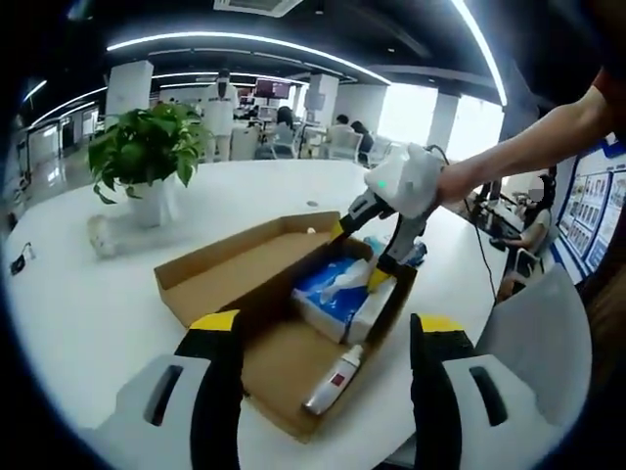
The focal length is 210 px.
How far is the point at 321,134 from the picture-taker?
12.385ft

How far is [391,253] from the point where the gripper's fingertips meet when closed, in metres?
0.165

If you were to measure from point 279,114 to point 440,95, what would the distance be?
4.443 meters

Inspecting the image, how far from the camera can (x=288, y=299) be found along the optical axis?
299 mm

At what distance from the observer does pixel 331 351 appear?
0.254 meters

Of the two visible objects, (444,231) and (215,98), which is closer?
(444,231)

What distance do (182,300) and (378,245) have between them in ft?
1.225

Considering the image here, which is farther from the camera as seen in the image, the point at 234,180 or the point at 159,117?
the point at 234,180

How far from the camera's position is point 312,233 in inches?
16.13

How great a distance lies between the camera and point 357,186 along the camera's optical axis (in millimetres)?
923

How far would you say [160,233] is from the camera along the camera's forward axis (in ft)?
1.281

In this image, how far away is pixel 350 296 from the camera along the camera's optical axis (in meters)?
0.275

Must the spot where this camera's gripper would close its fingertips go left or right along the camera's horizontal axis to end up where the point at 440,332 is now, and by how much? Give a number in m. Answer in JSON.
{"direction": "right", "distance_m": 0.060}

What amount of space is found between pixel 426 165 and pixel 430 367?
181 millimetres

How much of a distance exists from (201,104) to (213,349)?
2.978 meters

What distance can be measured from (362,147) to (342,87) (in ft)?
15.025

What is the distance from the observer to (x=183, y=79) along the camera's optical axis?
3.958m

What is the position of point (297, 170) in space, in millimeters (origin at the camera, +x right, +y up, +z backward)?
(-119, 274, -983)

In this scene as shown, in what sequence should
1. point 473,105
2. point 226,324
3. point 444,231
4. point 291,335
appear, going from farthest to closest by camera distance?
point 473,105 > point 444,231 > point 291,335 > point 226,324

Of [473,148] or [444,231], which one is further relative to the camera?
[473,148]

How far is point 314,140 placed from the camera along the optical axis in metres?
3.862

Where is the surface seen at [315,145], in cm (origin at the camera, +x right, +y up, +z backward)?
(-13.3, 160.3, -386.2)

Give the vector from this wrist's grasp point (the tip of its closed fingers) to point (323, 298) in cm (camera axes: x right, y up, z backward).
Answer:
(0.4, -4.5, -14.5)

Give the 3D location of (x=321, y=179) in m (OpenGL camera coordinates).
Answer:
(-0.004, 0.213, -0.918)

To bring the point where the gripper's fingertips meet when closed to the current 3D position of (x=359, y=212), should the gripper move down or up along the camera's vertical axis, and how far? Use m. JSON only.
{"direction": "up", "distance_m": 0.071}

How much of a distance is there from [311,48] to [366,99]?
2.765m

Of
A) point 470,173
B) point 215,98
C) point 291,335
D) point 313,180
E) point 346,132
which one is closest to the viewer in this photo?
point 470,173
